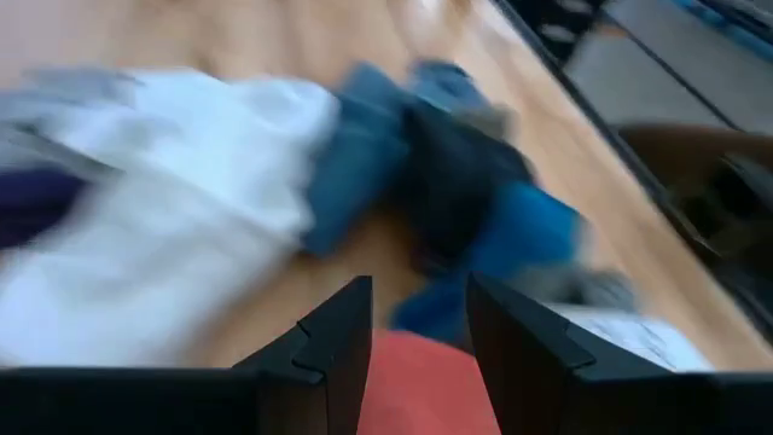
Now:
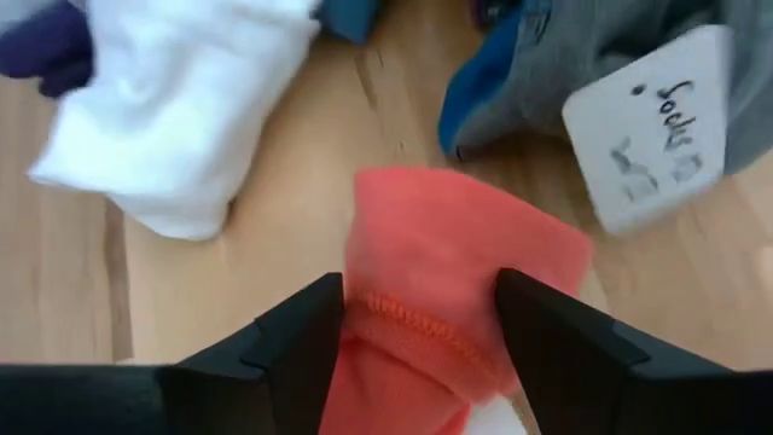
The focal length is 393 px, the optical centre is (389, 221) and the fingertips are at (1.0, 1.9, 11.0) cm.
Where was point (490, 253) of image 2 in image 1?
out of view
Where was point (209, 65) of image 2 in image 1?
[199, 258]
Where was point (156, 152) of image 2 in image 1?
[111, 332]
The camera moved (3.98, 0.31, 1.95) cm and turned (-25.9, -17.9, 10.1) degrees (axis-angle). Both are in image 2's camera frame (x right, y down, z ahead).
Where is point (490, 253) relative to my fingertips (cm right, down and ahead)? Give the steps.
Match in image 1: out of view, so can't triangulate
Depth ~ 10.4 cm
Right of the camera = (x - centre x) * depth / focal length = (490 - 389) * 10.4 / 393 = 2.7 cm
Down from the camera = (y - centre y) * depth / focal length = (253 - 221) * 10.4 / 393 = 0.8 cm
From the fingertips = (right, down, depth) - fingertips = (2.7, 0.8, 10.4) - (1.0, 1.9, 11.0) = (1.7, -1.1, -0.6) cm
Between the fingers? maybe
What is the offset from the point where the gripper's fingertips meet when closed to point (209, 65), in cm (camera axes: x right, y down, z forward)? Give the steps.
Match in image 1: (199, 258)
Lens distortion: small
With the camera's turn undone = (199, 258) rotated by (25.9, 17.9, -10.1) degrees = (324, 100)
Disparity in x = 324 - 209 = 115 px
Pixels from centre = 324 - 389 = -65 px
Depth = (focal length * move right - pixels from centre * move ahead) / disparity = (393 * 3.98 - (-65) * 1.95) / 115 = (1564.14 - (-126.75)) / 115 = 1690.89 / 115 = 14.7 cm
Right of the camera = (x - centre x) * depth / focal length = (209 - 389) * 14.7 / 393 = -6.7 cm
Down from the camera = (y - centre y) * depth / focal length = (65 - 221) * 14.7 / 393 = -5.8 cm
From the fingertips = (right, down, depth) - fingertips = (-6.7, -5.8, 14.7) - (1.0, 1.9, 11.0) = (-7.7, -7.7, 3.7) cm
Between the fingers? no
